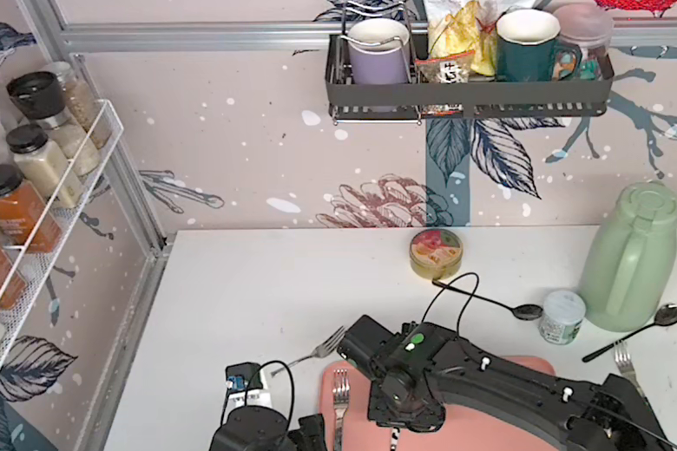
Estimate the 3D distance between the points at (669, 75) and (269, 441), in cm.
89.0
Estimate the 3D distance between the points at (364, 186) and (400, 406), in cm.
55.0
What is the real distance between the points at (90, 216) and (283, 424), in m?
0.686
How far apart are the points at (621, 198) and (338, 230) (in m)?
0.565
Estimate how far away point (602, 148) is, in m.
1.182
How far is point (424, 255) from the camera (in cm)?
115.9
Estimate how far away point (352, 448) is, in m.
0.939
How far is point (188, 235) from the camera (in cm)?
124.7
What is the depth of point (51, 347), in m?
0.952
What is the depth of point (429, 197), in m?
1.237
